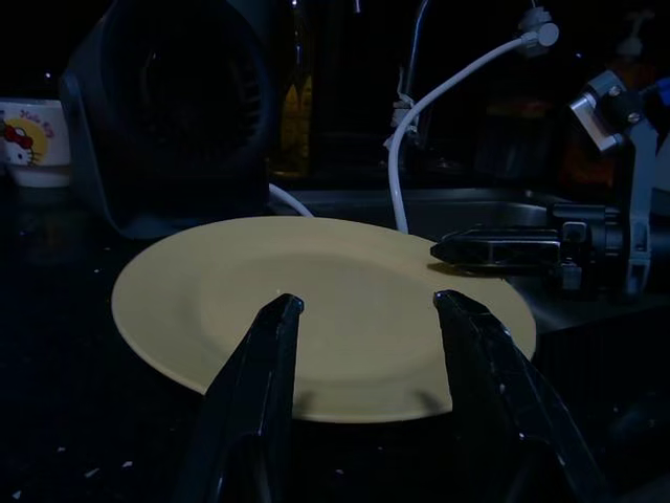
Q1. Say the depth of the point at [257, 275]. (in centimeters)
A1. 27.5 cm.

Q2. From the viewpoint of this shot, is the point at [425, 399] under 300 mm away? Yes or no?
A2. Yes.

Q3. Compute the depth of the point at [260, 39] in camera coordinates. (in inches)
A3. 14.1 in.

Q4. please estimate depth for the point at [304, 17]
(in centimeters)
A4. 53.4 cm.

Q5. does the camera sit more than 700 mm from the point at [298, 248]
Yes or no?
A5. No.

